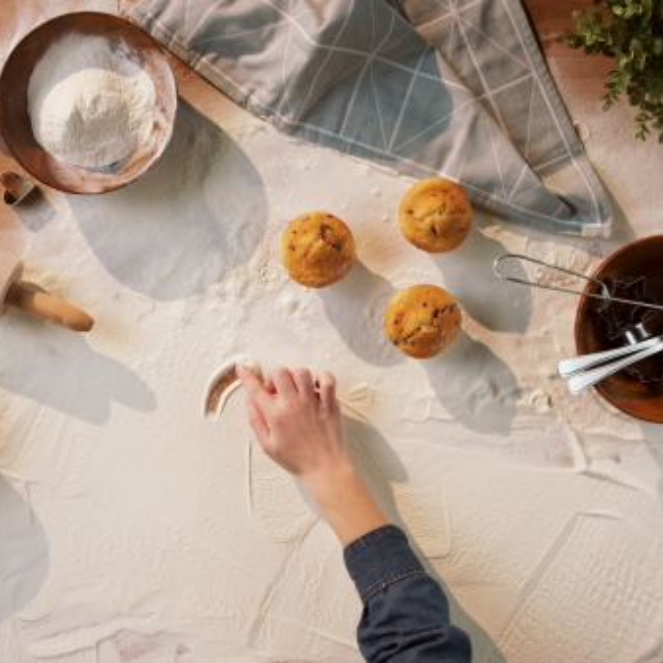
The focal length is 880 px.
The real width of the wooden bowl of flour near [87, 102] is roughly 18.2cm.
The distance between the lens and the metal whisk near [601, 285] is 86.2cm.
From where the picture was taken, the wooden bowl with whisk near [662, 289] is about 88.4cm away.
